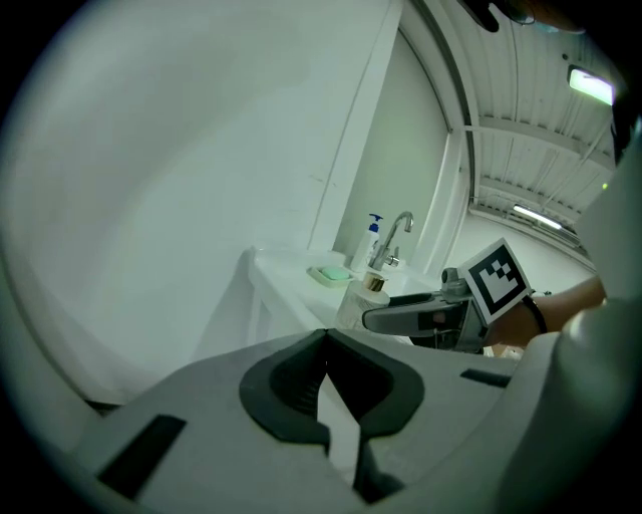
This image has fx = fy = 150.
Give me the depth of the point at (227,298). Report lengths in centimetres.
Around 34.2 centimetres.
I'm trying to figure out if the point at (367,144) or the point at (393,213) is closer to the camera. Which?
The point at (367,144).
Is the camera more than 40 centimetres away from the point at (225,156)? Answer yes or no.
No.
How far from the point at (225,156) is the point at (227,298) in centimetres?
Around 32.6 centimetres.
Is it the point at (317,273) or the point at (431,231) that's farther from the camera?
The point at (431,231).
